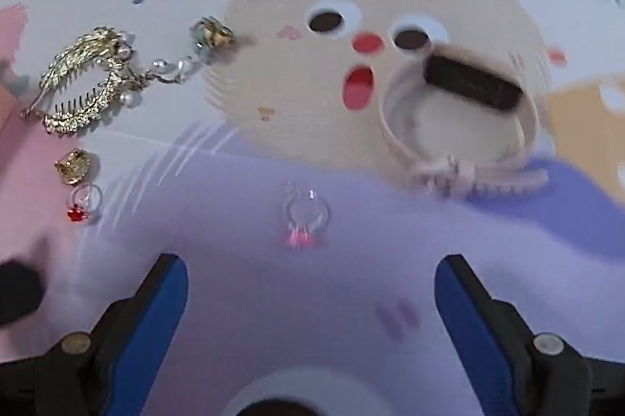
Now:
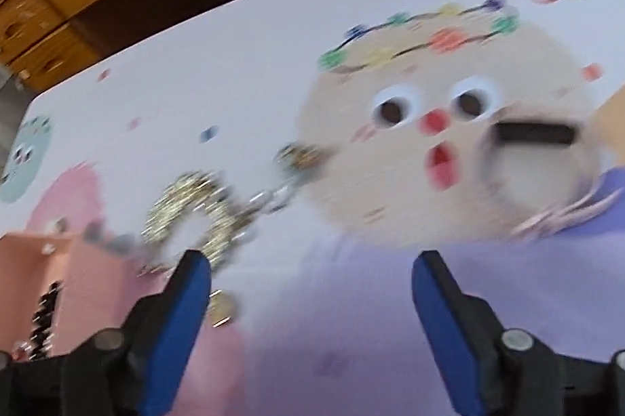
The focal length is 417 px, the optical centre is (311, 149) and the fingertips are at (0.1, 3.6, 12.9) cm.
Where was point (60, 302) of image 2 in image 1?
out of view
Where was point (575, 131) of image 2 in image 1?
[515, 95]
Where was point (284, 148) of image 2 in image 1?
[202, 21]
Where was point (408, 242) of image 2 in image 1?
[292, 152]
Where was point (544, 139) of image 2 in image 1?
[481, 98]
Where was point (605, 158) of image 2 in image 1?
[541, 139]
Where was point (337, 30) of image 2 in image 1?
out of view
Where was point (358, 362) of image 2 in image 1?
[192, 267]
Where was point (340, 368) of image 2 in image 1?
[171, 267]
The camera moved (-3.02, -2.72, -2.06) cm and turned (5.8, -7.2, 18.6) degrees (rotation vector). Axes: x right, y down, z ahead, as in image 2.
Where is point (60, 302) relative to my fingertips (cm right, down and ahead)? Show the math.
In image 1: out of view, so can't triangulate
Depth ≈ 20.1 cm
Right of the camera ≈ -14.8 cm
Down from the camera ≈ 9.0 cm
Offset = (right, down, depth) - fingertips = (-14.8, 9.0, 20.1) - (0.1, 3.6, 12.9) = (-14.9, 5.4, 7.2) cm
Between the fingers? no
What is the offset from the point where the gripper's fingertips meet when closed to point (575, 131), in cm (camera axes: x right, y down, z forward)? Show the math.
In image 1: (515, 95)
Lens distortion: too large to triangulate
Depth ≈ 16.5 cm
Right of the camera ≈ 12.2 cm
Down from the camera ≈ -0.9 cm
Offset = (right, down, depth) - fingertips = (12.2, -0.9, 16.5) - (0.1, 3.6, 12.9) = (12.1, -4.5, 3.6) cm
Between the fingers? no
